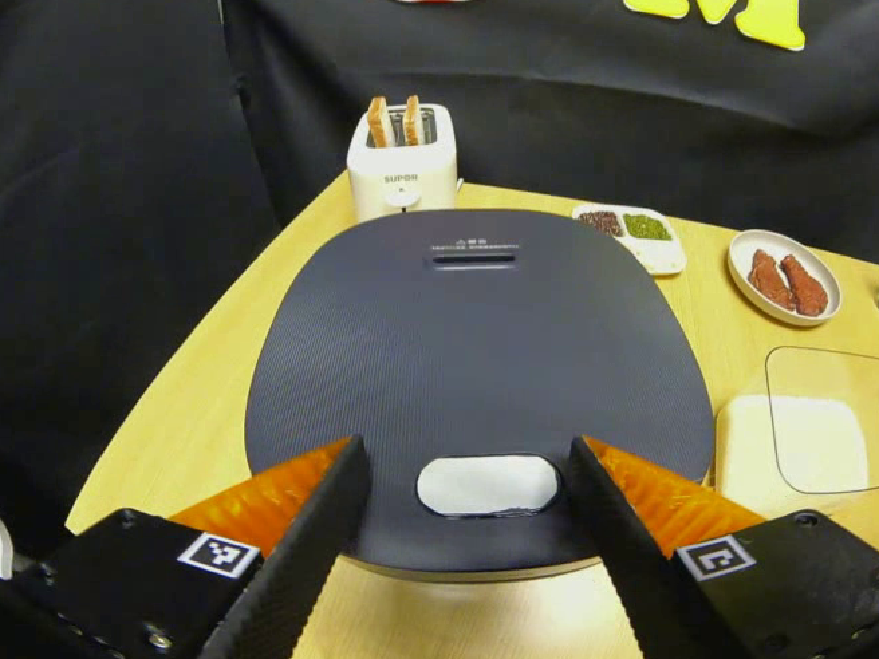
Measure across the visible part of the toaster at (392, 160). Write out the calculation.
Actual span ≈ 11.3 cm
Edges: (347, 168), (456, 151)
Apparent span = √((456 − 347)² + (168 − 151)²) = 110 px
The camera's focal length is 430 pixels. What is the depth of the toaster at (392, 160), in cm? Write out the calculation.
Distance = focal length × actual span ÷ apparent span = 430 × 11.3 ÷ 110 = 44.2 cm
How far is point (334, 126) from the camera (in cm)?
73.7
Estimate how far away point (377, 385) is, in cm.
17.1
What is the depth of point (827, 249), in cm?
70.9
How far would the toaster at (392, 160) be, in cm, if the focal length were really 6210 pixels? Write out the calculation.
Distance = focal length × actual span ÷ apparent span = 6210 × 11.3 ÷ 110 = 637.9 cm
